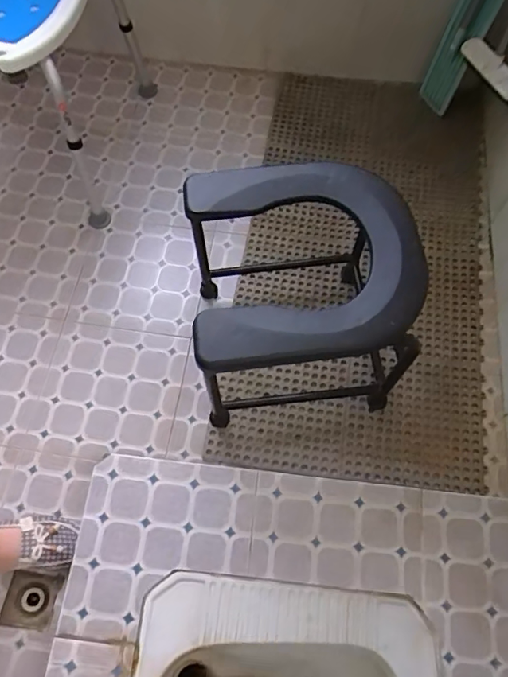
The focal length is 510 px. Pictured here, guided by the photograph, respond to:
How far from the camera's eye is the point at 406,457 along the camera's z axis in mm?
1085

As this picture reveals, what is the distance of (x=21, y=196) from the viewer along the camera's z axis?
1370 millimetres

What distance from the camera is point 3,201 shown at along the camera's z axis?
135.5 centimetres

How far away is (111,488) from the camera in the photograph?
930 millimetres

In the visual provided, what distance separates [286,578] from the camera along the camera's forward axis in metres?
0.884

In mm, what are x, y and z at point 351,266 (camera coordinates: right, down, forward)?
(233, -171, 1227)

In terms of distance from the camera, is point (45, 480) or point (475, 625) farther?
point (45, 480)

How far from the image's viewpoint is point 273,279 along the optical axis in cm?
122.8

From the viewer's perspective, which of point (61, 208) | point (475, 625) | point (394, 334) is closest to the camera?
point (394, 334)

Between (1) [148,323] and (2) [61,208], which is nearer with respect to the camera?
(1) [148,323]

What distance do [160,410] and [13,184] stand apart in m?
0.760

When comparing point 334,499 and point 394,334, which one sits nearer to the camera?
point 394,334

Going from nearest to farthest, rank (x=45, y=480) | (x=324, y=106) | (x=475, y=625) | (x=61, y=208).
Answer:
(x=475, y=625)
(x=45, y=480)
(x=61, y=208)
(x=324, y=106)

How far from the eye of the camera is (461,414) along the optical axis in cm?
112.4

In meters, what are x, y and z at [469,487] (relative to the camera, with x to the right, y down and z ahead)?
(0.441, 0.305, 1.052)

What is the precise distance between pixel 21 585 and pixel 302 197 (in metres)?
0.875

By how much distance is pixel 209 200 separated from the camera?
0.868m

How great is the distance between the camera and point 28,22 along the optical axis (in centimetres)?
105.5

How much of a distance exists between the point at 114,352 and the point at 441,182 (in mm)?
994

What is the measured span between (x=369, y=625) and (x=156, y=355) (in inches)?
26.95

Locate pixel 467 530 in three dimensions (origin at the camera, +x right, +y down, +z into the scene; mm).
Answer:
(389, 349, 934)

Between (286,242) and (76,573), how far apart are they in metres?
0.901

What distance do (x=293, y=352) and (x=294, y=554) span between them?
384 millimetres
